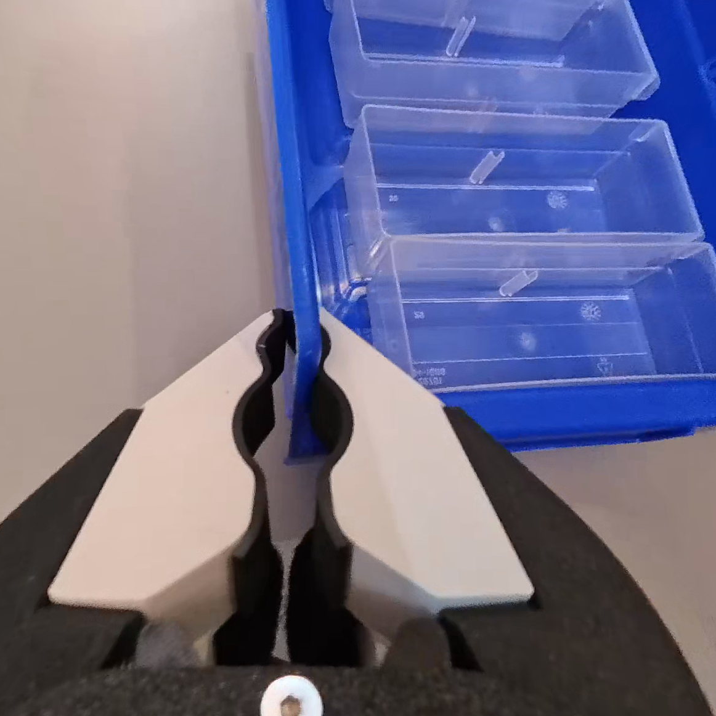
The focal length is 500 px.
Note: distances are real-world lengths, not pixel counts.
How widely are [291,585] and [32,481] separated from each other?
0.332 feet

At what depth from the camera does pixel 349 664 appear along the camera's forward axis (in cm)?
16.7

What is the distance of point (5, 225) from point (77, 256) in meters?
0.035

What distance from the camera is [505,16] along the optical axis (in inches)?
10.32

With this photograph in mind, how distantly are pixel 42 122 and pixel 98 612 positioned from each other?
0.251 m

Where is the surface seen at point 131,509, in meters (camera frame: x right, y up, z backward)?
(-0.035, -0.023, -0.071)

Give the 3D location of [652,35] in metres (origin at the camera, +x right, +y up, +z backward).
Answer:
(0.138, 0.154, -0.259)

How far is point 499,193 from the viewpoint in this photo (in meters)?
0.243

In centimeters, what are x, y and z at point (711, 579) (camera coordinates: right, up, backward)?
(14.2, -9.1, -22.1)

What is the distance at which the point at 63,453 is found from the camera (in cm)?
17.4

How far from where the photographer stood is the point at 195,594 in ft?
0.206

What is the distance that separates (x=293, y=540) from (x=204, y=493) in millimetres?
118

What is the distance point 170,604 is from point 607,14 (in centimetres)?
31.1

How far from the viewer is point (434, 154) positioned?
23.0cm

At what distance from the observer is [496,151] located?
0.232 m

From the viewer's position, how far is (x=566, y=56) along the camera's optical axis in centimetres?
27.8

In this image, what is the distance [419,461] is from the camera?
0.086 metres
